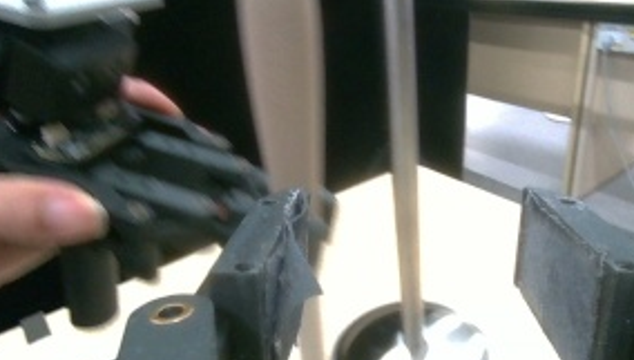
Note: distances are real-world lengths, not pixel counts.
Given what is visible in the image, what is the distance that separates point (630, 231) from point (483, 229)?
1351 millimetres

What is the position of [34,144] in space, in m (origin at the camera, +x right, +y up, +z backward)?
(-0.104, 0.013, -0.192)

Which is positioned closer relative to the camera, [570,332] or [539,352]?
[570,332]

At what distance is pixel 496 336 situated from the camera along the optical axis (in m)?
0.416

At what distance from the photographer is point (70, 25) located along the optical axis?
0.194 meters

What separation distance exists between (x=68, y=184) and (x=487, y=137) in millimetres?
2402

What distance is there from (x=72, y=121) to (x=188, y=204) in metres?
0.062

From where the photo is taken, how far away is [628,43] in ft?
4.614

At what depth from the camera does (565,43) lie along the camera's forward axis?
5.116 feet

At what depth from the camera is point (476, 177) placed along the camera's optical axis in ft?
6.672

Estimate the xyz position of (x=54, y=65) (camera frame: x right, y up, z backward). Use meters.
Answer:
(-0.090, 0.040, -0.180)

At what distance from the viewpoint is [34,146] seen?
0.191 meters

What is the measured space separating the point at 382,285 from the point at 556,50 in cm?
143.5

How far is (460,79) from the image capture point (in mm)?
1299

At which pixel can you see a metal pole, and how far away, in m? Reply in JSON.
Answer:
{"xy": [402, 148], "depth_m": 0.325}

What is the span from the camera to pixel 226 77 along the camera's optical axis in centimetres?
93.4

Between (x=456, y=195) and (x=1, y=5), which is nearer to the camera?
(x=1, y=5)

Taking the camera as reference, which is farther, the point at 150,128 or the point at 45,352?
the point at 45,352

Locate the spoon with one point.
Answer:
(282, 68)
